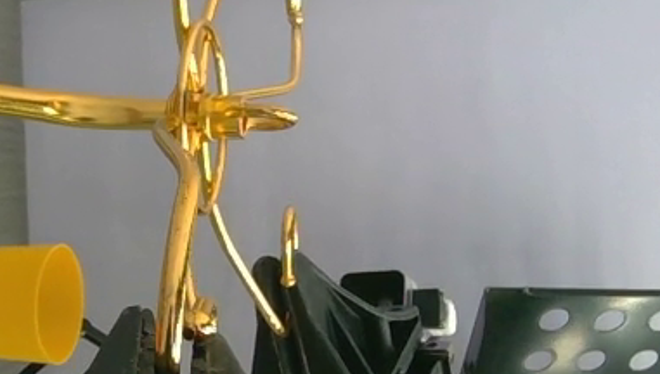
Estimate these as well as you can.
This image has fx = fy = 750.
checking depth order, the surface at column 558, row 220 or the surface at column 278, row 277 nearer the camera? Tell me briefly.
The surface at column 278, row 277 is closer to the camera.
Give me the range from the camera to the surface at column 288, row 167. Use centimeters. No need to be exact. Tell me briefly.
It's 83 centimeters away.
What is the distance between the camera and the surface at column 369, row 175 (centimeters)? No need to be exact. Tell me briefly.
83 centimeters.
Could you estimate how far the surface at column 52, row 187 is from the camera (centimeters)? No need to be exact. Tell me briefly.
It's roughly 83 centimeters from the lens.
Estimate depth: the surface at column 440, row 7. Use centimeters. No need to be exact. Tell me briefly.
83 centimeters, roughly.
